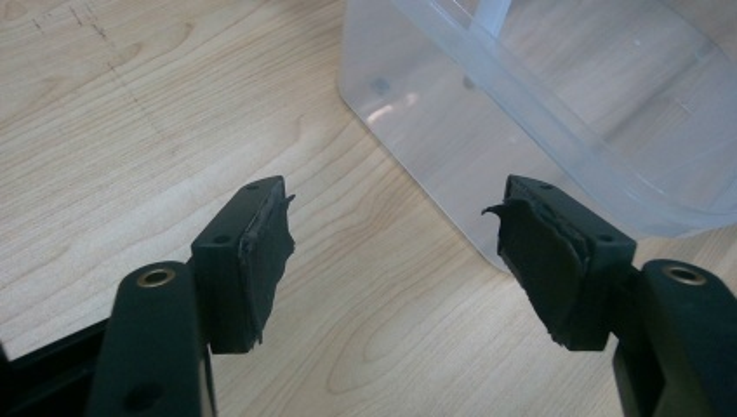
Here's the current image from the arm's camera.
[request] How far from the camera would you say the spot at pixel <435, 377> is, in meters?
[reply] 0.183
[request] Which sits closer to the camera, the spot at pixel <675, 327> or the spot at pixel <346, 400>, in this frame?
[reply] spot at pixel <675, 327>
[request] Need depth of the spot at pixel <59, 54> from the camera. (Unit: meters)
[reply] 0.217
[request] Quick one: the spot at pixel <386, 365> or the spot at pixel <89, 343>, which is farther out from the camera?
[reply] spot at pixel <386, 365>
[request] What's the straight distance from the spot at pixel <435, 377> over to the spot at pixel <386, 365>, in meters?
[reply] 0.025
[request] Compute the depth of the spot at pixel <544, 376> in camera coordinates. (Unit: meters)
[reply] 0.192
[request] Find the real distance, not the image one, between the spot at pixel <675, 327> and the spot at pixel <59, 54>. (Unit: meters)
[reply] 0.296
